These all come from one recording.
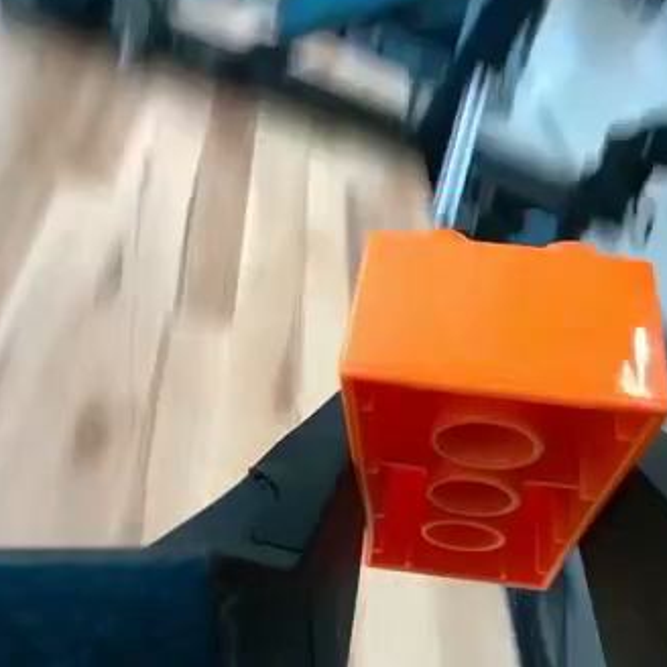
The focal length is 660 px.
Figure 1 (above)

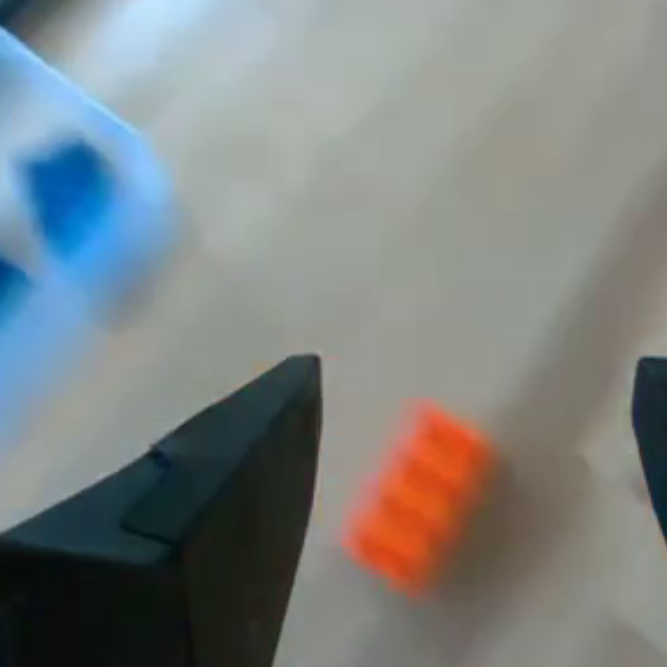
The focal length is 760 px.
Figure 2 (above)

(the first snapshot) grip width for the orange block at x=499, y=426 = 3.2 centimeters.
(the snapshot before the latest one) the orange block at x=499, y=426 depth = 7.6 centimeters.
